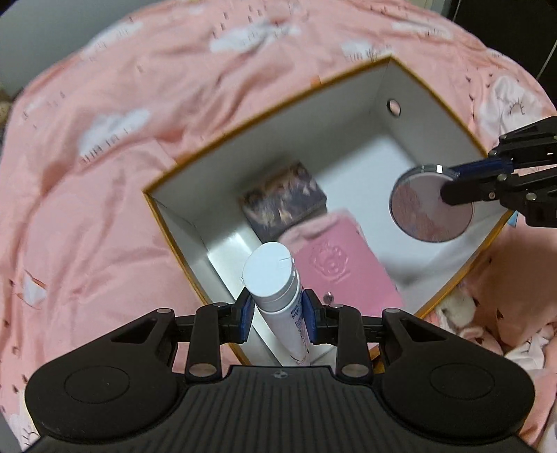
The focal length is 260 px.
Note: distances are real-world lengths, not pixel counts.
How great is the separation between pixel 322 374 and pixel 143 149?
360mm

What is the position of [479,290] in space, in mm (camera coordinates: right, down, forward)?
(235, 68, 234)

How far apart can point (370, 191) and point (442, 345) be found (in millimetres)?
265

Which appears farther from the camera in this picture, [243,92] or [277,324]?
[243,92]

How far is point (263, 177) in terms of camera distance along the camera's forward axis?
314 millimetres

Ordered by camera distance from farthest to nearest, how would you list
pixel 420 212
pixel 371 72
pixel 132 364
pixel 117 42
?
1. pixel 117 42
2. pixel 371 72
3. pixel 420 212
4. pixel 132 364

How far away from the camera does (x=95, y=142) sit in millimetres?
331

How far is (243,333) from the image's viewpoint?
101 mm

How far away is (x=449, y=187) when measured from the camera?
142mm

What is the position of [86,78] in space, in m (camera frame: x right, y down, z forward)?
(-0.393, -0.312, 0.346)

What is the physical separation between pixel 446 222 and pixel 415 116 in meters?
0.17

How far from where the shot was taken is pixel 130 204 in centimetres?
28.0

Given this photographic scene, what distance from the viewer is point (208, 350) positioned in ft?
0.23

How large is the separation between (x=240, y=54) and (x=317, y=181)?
1.065ft

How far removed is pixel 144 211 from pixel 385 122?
329mm

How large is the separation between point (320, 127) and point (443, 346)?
0.930 feet

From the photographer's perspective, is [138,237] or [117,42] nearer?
[138,237]

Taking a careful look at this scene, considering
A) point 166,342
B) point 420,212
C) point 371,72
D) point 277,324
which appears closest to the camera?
point 166,342

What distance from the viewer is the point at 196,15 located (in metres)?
0.52

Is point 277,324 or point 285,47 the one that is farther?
point 285,47

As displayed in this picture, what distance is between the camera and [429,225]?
173 mm

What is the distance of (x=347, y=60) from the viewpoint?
1.407 feet

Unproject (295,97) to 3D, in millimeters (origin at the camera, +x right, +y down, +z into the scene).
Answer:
(14, -125, 218)
